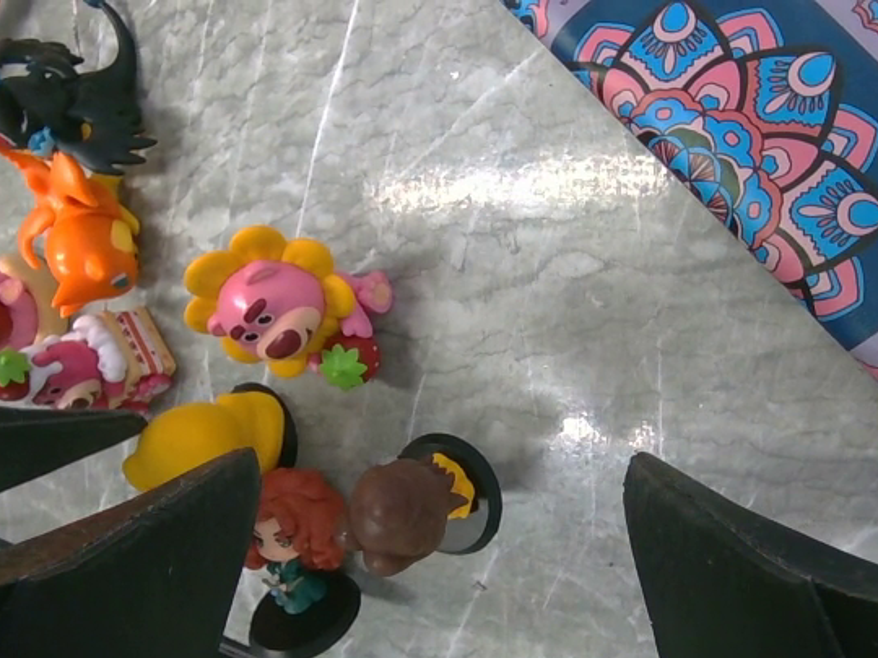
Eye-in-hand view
When you look at this photo, can you tell me which of the two, the orange toy or the brown-haired doll, is positioned farther away from the camera that took it?
(A) the orange toy (B) the brown-haired doll

A

Find the true width of the brown-haired doll.
(A) 67 millimeters (B) 32 millimeters

B

